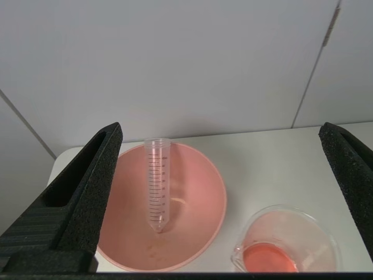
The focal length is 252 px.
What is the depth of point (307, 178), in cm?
36.5
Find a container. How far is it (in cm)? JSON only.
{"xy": [289, 241], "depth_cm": 29.2}
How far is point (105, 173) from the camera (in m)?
0.097
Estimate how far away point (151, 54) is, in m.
0.288
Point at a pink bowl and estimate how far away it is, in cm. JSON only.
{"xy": [197, 194], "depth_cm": 32.2}
